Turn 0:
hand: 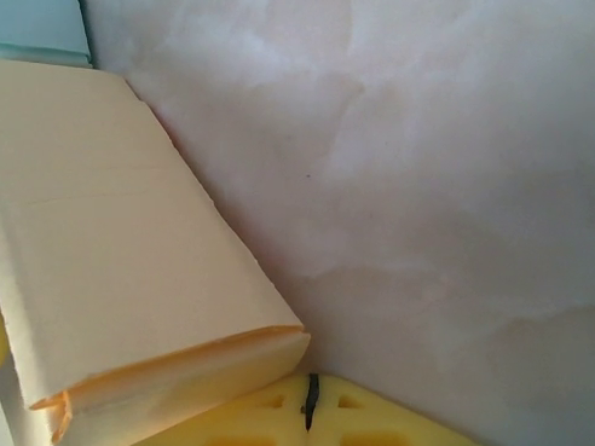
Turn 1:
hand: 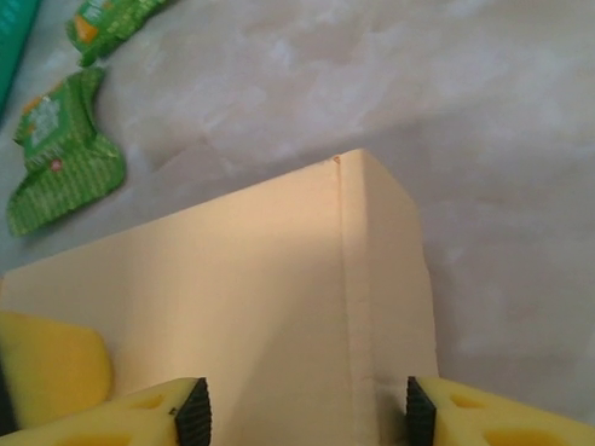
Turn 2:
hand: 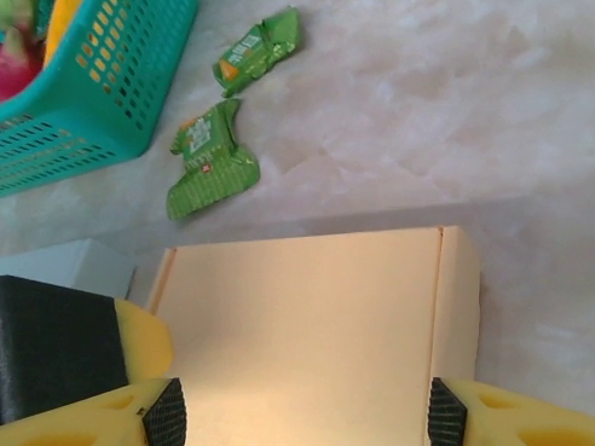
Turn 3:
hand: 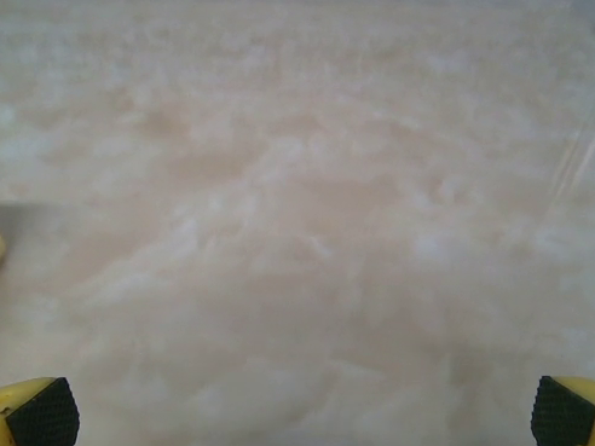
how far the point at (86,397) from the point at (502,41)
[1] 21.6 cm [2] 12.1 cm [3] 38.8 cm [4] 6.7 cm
3
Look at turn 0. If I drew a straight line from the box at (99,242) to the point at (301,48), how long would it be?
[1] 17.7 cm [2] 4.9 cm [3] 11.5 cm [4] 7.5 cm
2
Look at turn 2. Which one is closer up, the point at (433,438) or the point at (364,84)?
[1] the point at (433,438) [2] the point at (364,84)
1
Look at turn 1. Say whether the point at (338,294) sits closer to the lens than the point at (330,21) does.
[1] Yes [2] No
1
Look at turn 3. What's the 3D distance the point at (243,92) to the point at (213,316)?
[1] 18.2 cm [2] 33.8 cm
1
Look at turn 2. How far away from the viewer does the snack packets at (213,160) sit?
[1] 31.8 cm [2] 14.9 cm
1
